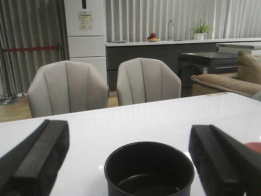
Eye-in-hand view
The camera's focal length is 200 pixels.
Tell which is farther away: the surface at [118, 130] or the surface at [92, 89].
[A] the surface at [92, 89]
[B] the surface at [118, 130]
A
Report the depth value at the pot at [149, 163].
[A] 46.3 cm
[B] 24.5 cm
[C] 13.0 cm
A
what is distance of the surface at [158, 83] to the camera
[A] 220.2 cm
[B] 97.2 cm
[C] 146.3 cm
C
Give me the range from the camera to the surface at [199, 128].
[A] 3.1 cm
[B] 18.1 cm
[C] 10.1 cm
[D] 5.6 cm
C
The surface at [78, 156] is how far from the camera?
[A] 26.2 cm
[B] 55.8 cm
B
